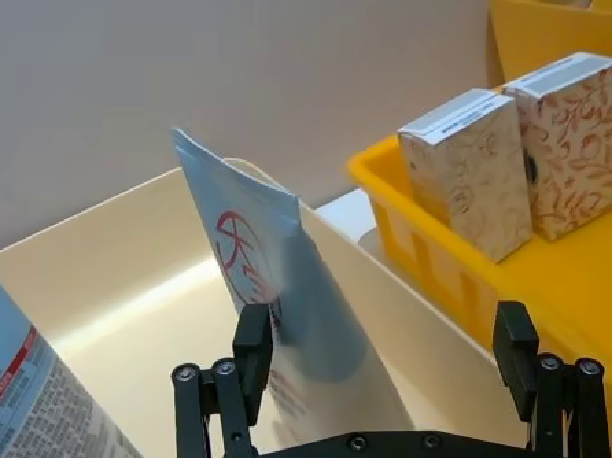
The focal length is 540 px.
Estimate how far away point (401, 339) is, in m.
0.268
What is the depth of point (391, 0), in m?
0.414
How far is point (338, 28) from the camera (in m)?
0.403
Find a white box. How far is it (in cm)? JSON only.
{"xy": [463, 148], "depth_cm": 29.2}
